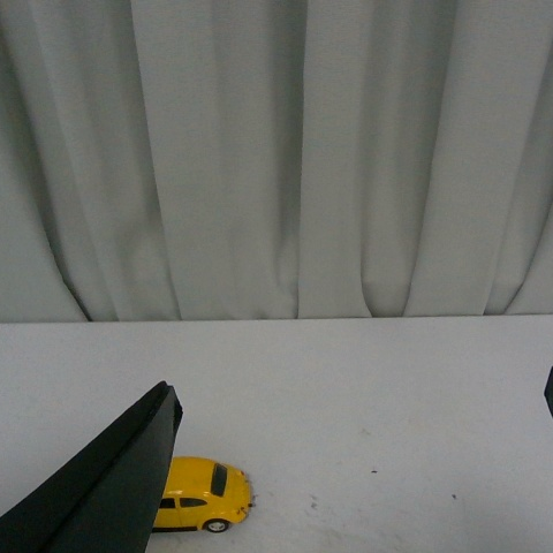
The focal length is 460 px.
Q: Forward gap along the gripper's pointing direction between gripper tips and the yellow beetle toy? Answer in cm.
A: 12.8 centimetres
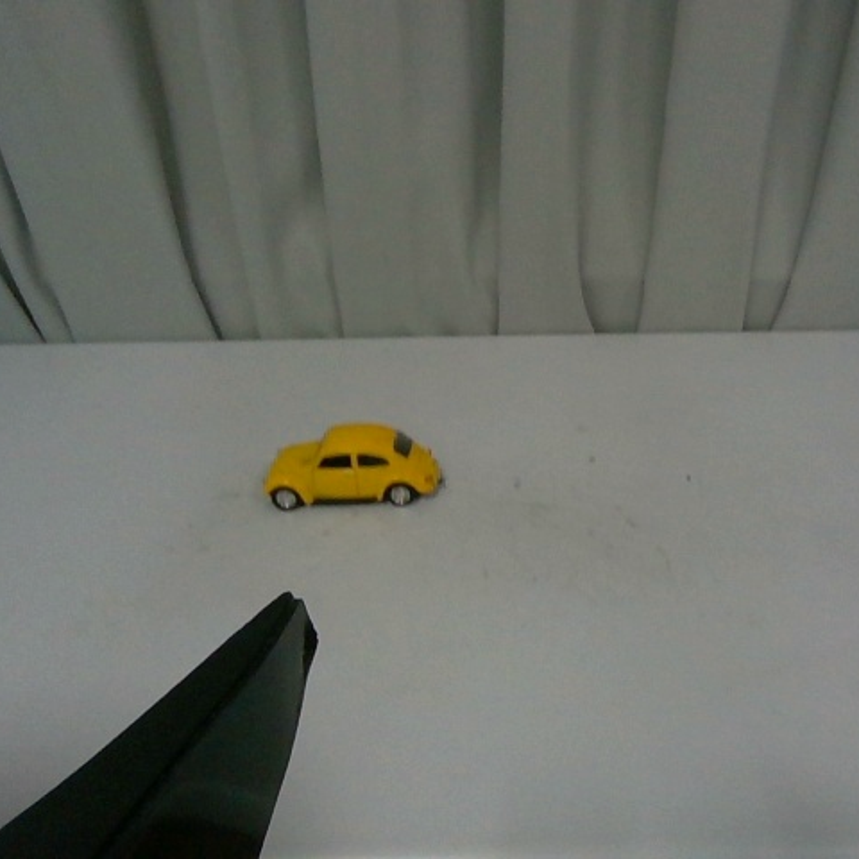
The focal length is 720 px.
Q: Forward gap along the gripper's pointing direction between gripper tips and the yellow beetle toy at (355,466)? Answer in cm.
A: 32.0 centimetres
